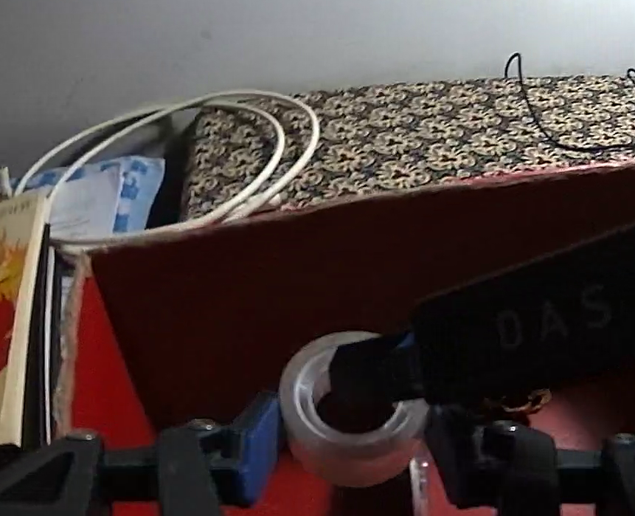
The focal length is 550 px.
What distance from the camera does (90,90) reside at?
0.520 meters

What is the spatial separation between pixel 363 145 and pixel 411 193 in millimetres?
272

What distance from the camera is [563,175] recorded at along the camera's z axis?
0.215 meters

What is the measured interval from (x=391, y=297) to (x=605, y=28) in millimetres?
520

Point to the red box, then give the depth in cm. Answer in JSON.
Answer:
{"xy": [231, 309], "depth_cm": 22.0}

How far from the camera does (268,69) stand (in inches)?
21.27

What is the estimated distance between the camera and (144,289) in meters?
0.204

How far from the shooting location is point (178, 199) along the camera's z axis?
0.501 meters

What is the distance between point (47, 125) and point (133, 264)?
43.1cm

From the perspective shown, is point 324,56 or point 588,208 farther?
point 324,56

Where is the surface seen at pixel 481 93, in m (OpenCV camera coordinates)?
(0.168, -0.173, 0.537)

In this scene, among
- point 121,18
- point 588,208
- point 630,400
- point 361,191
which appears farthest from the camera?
point 121,18

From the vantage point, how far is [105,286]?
19.8 centimetres

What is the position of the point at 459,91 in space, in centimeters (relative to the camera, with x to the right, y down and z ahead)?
(14.6, -17.5, 54.3)

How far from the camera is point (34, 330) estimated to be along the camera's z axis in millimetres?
304

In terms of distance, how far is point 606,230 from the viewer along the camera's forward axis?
0.775 ft

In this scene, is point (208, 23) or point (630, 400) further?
point (208, 23)

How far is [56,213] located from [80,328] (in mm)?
320
